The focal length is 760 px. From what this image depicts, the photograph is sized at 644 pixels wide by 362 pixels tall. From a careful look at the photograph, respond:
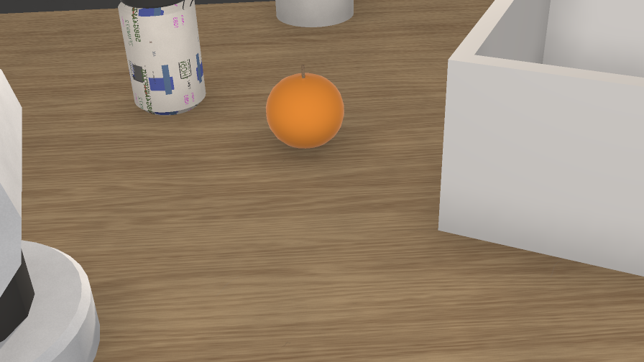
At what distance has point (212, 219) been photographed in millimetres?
520

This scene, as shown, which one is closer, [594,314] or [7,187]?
[7,187]

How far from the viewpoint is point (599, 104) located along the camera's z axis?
413 millimetres

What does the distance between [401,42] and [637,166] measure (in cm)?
39.8

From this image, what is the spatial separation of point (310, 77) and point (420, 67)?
7.14 inches

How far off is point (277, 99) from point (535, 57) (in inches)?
9.51

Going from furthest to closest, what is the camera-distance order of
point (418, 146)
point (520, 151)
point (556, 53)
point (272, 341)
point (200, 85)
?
point (556, 53), point (200, 85), point (418, 146), point (520, 151), point (272, 341)

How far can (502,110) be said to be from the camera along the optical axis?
1.441 feet

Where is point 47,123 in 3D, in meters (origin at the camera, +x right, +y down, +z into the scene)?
(-0.235, -0.049, 0.652)

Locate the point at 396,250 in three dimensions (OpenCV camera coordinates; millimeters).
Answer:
(47, 44, 484)

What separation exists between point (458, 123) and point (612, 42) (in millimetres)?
298

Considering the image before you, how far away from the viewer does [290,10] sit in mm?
829

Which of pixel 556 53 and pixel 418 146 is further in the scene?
pixel 556 53

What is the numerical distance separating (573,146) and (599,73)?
0.04 meters

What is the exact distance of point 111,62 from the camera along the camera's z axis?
76.4 cm

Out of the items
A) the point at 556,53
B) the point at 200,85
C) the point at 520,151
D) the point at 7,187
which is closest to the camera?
the point at 7,187

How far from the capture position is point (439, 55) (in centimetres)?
75.1

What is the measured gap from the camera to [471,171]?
1.536 ft

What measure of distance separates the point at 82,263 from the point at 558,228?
11.68 inches

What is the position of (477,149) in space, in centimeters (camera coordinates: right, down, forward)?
(9.4, -1.9, 45.9)

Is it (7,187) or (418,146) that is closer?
(7,187)

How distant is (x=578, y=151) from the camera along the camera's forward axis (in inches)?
17.00

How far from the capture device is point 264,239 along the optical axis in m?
0.50
